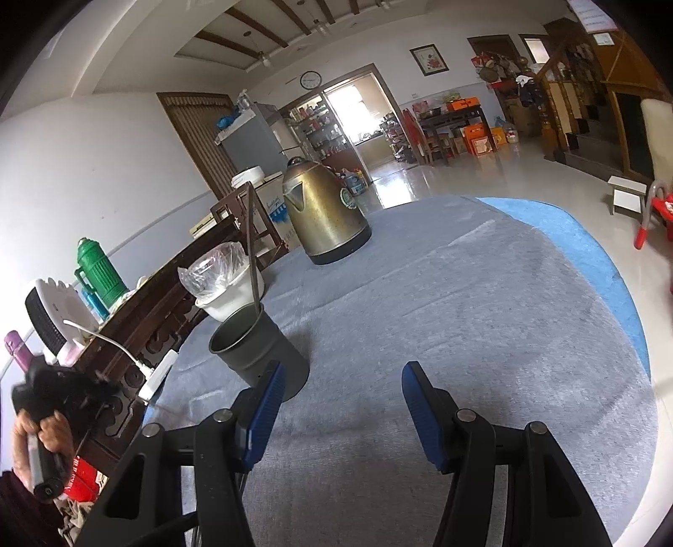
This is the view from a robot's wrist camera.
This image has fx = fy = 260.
Turning the picture 90 degrees clockwise into portrait, which half would hold the plastic bag at pixel (213,272), the top or bottom?
Answer:
Top.
If a grayscale depth render shows close things white and distant things black, which would be blacker, the dark holder cup or the brass-coloured kettle?
Answer:
The brass-coloured kettle.
Which way should the wrist camera pan, right or left, to bring the plastic bag at pixel (213,272) to the middle of the image?
Answer:
Left.
